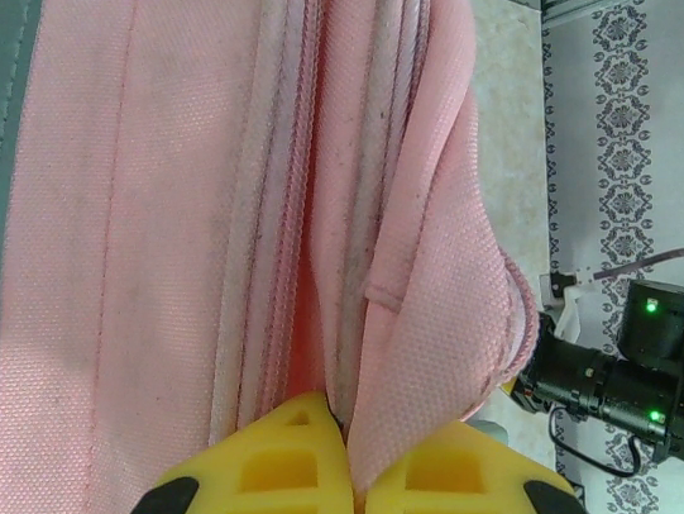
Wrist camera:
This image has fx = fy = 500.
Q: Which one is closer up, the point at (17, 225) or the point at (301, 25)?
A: The point at (301, 25)
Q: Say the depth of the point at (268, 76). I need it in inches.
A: Around 3.5 inches
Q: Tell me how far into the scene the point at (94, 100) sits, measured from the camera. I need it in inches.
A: Around 4.4 inches
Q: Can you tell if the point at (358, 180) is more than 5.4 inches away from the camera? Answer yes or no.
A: No
